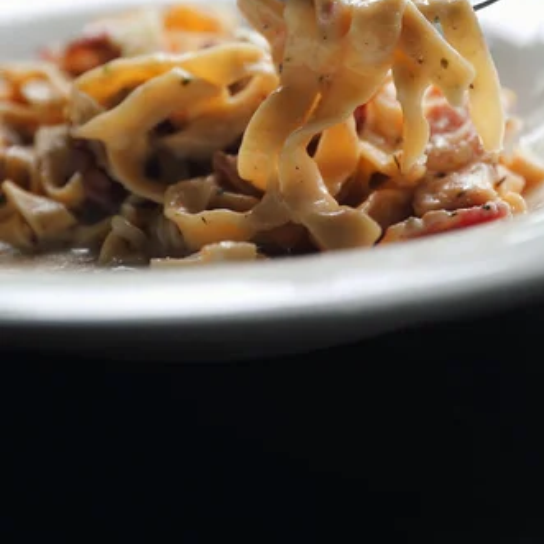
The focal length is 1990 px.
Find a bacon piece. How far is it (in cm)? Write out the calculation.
Pixel: (446, 222)
Opposite edges: (383, 235), (510, 209)
Size in the image = √((510 - 383)² + (235 - 209)²) = 130 px
Real size ≈ 3.9 cm
Distance from the camera = focal length · real size / size in the image = 1990 · 3.9 / 130 = 59.7 cm
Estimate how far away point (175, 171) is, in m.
0.675
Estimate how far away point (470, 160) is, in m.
0.637
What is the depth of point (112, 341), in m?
0.485
